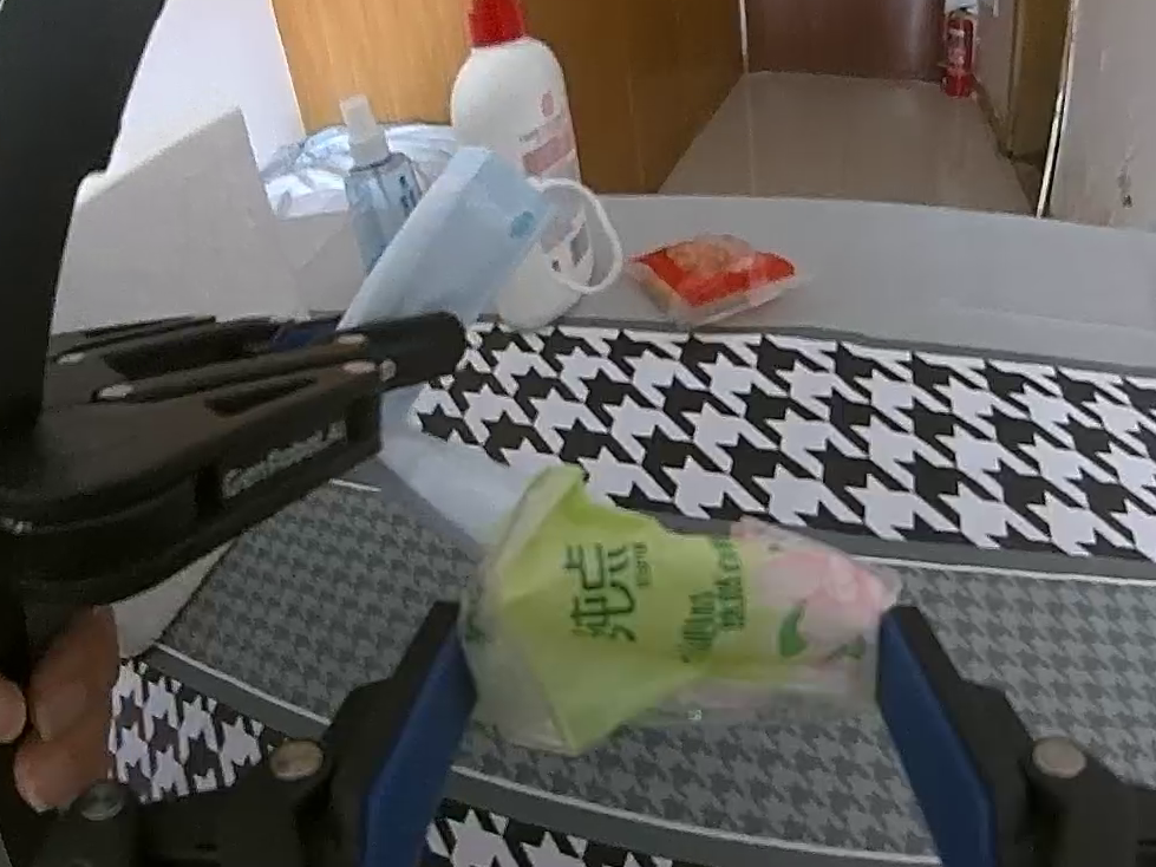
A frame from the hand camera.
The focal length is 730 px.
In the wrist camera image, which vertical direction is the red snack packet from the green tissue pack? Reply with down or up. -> up
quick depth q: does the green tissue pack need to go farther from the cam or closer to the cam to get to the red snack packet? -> farther
